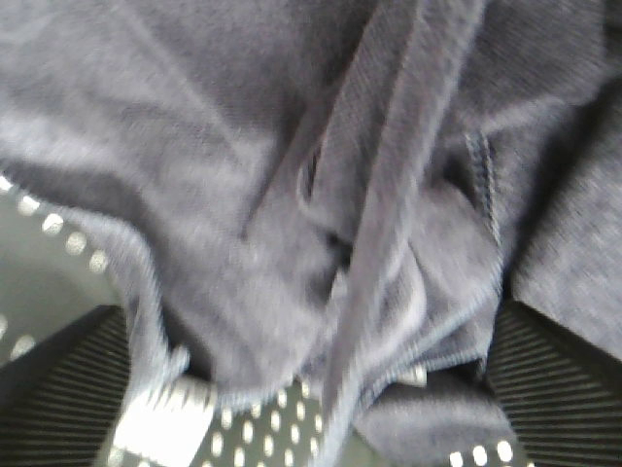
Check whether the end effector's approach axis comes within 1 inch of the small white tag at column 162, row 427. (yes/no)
No.
